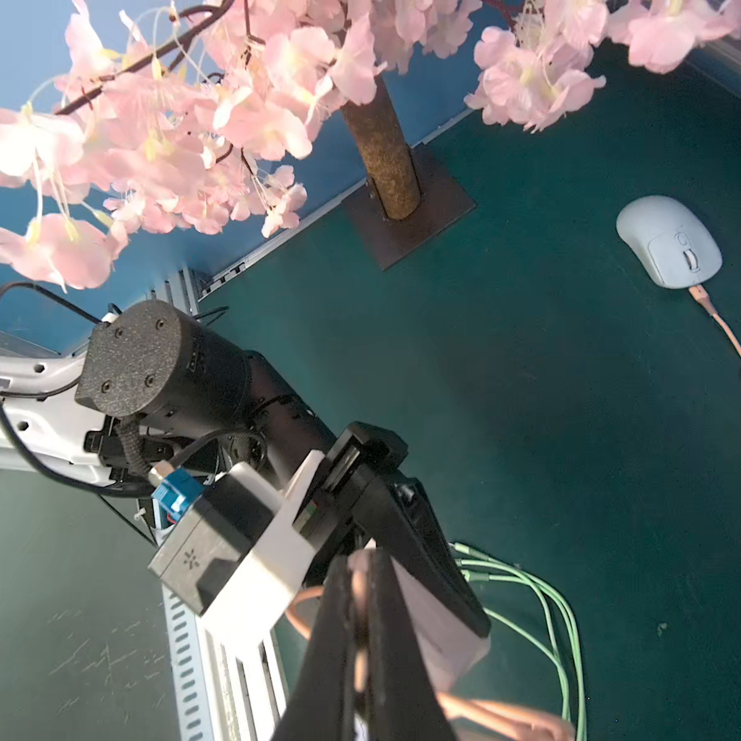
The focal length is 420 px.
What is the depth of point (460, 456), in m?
0.446
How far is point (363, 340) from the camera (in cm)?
54.3
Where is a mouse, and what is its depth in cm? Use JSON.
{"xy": [675, 248], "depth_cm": 40.9}
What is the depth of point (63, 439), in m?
0.300
